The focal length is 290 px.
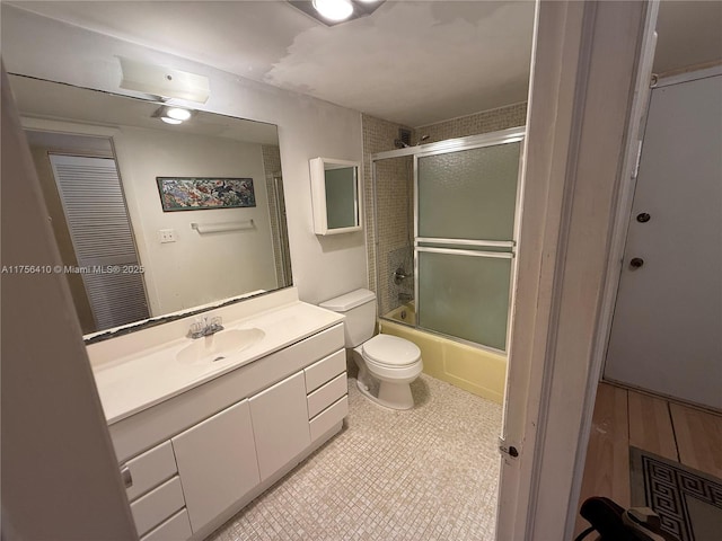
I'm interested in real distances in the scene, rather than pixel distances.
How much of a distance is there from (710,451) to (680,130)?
1.81m

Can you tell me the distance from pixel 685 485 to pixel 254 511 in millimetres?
2088

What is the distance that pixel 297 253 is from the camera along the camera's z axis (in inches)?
77.6

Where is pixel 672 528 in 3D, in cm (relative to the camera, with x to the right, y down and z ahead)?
(132, 109, 121)

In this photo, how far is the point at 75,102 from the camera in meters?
1.14

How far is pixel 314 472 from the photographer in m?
1.57

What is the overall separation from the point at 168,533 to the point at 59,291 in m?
1.39

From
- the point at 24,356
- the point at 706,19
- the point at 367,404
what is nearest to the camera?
the point at 24,356

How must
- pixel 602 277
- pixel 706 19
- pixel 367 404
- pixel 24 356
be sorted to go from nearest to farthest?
1. pixel 24 356
2. pixel 602 277
3. pixel 706 19
4. pixel 367 404

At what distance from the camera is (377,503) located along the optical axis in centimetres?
139

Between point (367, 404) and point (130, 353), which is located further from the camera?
point (367, 404)

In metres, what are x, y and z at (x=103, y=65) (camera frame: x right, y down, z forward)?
(-1.06, -0.84, 1.17)

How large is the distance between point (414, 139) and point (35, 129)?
2.53 meters

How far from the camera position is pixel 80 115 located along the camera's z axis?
1.16 m

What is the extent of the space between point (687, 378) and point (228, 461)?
2750 millimetres

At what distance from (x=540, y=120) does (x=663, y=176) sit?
2085 millimetres

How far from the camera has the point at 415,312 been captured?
2.48m

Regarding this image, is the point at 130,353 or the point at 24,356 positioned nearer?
the point at 24,356

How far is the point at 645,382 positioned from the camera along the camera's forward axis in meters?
2.00

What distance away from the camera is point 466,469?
1.55 m

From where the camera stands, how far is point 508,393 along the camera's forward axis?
567 millimetres

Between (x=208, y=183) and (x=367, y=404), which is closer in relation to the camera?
(x=208, y=183)

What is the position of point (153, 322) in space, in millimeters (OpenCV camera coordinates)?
(-1010, 256, 1394)
